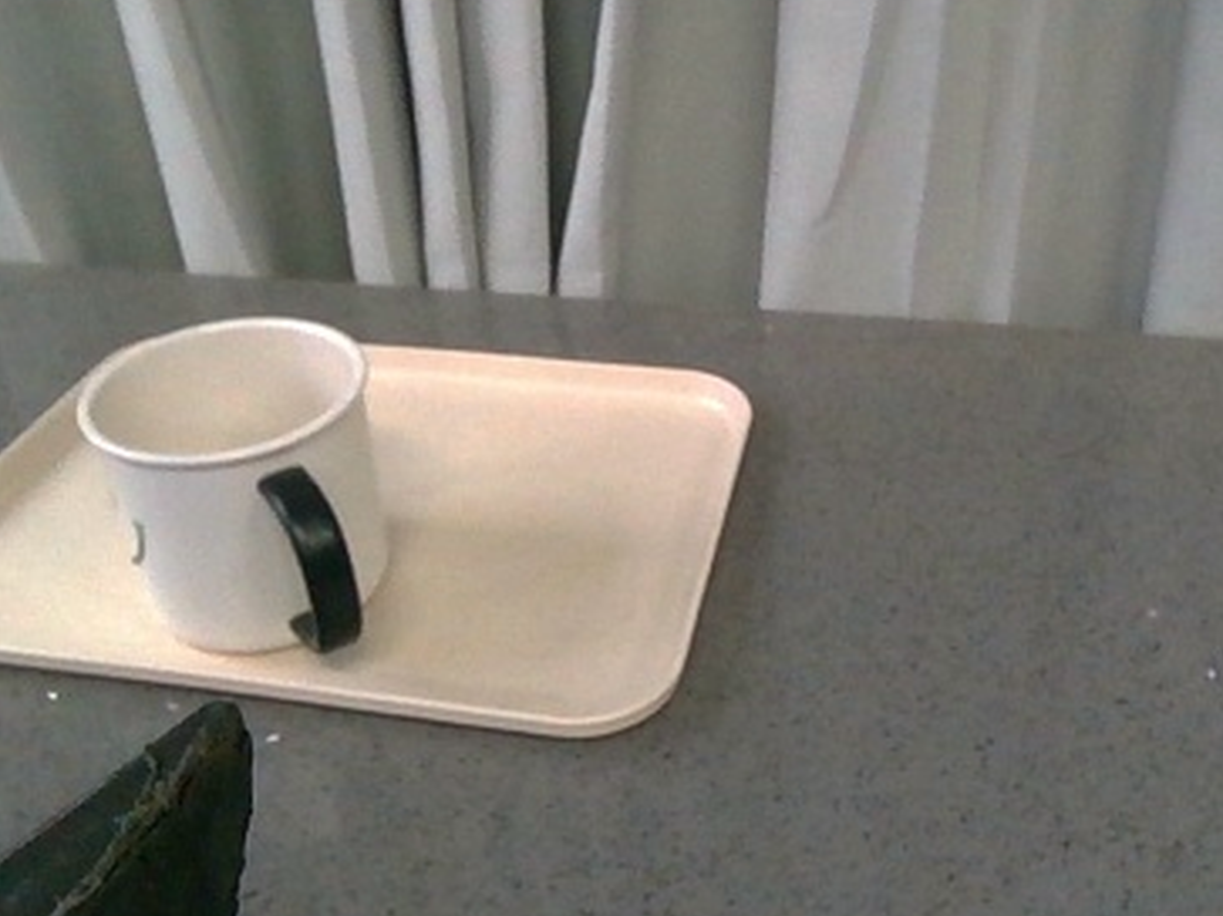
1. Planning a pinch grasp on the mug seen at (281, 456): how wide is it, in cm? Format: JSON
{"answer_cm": 8.1}
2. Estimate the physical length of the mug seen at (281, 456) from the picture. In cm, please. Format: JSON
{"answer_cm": 11.7}
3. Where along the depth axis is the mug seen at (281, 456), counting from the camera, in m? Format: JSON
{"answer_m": 0.418}
